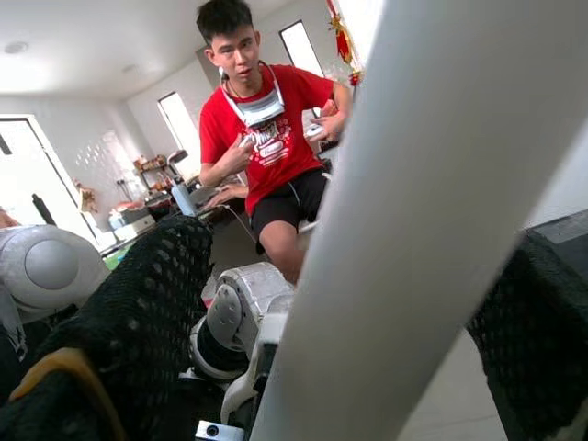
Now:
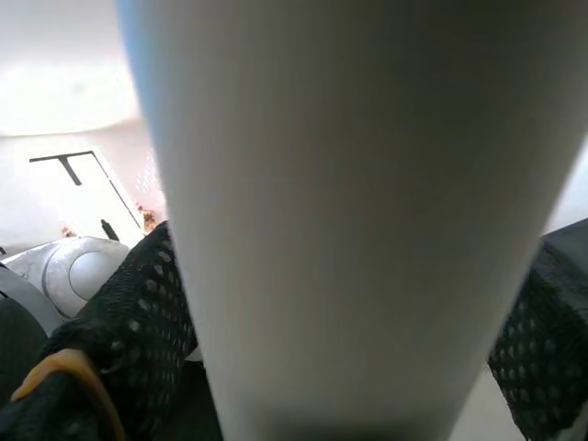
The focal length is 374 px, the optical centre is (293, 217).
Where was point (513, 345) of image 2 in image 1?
on the gripper
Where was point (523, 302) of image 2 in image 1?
on the gripper
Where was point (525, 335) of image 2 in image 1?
on the gripper
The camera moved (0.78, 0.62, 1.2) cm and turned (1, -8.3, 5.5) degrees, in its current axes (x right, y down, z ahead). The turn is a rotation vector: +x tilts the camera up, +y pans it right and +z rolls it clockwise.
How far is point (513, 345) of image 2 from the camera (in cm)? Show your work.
Same point in image 1: it moves with the camera, so can't triangulate
Estimated depth: about 6.5 cm
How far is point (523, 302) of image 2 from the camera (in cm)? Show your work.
Same point in image 1: it moves with the camera, so can't triangulate
Estimated depth: about 6.3 cm
